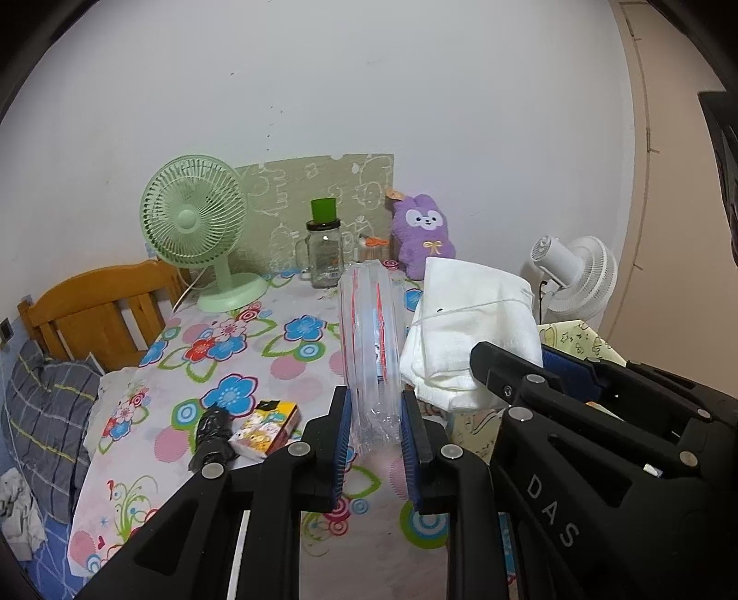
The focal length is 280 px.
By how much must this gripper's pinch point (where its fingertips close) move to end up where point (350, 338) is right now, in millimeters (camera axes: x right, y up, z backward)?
(-10, 27, -7)

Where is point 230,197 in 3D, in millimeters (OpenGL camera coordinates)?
(-242, 214, -409)

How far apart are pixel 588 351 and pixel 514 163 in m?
0.657

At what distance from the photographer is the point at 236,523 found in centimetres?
5.9

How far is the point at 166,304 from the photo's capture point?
0.663 metres

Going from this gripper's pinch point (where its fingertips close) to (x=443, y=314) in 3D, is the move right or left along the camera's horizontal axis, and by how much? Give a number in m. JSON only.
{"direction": "right", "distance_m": 0.036}

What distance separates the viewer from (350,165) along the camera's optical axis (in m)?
0.609

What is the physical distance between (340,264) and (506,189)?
54.9cm

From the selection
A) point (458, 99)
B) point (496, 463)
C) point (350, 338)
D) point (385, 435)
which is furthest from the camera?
point (458, 99)

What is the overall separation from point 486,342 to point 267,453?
0.734 ft

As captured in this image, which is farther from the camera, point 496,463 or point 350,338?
point 350,338

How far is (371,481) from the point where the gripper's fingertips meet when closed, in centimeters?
16.2

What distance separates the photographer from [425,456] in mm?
74

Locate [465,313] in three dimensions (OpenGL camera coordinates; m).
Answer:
(0.047, 0.005, -0.137)

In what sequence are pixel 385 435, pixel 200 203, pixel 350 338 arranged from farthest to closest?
pixel 200 203
pixel 350 338
pixel 385 435

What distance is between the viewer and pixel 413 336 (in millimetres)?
142

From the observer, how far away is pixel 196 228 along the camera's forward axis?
0.402 metres

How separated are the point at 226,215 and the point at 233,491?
47.7cm

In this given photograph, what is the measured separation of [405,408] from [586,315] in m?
0.797

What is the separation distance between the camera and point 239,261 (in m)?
0.671

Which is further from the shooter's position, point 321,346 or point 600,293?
point 600,293

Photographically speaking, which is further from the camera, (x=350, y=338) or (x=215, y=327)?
(x=215, y=327)

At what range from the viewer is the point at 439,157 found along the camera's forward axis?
24.84 inches

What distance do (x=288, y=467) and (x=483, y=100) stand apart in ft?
2.851

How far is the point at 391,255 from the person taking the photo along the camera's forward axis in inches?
29.34

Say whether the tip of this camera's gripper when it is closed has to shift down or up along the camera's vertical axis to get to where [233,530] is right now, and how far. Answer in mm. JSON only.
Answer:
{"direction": "down", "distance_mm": 22}

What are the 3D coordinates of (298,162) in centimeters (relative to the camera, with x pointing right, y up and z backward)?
(-17.4, 37.9, -58.1)
